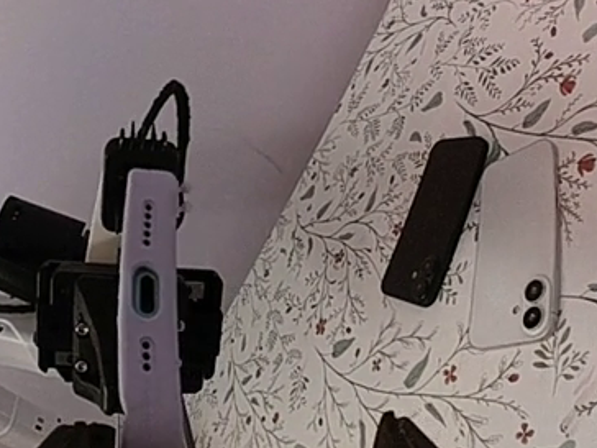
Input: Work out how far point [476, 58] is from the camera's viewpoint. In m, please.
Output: 0.501
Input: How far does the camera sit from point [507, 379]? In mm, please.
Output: 336
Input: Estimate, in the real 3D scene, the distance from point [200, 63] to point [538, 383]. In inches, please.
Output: 23.4
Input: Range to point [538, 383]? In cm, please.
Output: 31.4
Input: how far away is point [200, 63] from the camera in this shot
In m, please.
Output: 0.731
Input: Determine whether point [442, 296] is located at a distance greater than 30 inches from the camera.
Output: no
